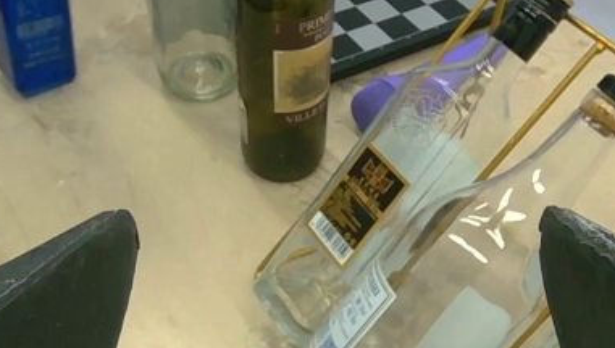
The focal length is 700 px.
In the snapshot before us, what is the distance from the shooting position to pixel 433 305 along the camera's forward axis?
0.38 m

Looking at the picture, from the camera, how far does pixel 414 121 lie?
427mm

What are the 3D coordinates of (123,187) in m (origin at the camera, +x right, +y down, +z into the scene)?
(-0.154, 0.011, 0.598)

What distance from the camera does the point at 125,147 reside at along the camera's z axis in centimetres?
63.0

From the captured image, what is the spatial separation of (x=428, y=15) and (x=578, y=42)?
0.17 meters

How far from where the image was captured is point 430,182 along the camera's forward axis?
416 mm

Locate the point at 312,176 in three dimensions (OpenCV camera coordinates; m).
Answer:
(0.005, 0.002, 0.611)

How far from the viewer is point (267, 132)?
0.56 metres

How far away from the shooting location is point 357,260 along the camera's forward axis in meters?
0.43

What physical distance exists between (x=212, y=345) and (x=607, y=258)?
16.52 inches

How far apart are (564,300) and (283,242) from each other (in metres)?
0.36

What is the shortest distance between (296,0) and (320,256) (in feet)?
0.57

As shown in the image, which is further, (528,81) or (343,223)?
(528,81)

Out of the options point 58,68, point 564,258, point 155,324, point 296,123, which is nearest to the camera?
point 564,258

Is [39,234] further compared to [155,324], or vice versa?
[39,234]

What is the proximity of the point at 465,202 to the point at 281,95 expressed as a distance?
0.18m

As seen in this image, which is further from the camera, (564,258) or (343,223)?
(343,223)

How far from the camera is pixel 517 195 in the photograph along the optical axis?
38.2 centimetres

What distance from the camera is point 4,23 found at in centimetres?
61.2

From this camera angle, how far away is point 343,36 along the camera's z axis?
2.349 ft

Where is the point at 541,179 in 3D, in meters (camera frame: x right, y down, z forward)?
(0.128, 0.003, 0.379)

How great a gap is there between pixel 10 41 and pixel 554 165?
18.85 inches

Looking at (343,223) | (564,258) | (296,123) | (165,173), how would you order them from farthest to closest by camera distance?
(165,173), (296,123), (343,223), (564,258)
